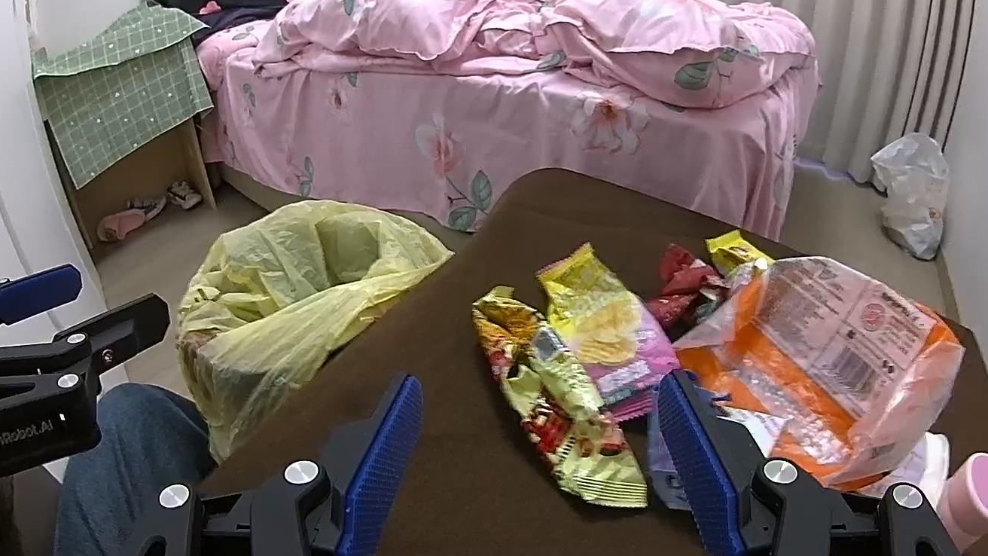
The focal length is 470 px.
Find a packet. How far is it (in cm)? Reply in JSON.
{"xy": [540, 377], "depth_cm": 26.0}
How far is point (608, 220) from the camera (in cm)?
43.6
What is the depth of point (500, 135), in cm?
65.8
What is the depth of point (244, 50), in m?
1.165
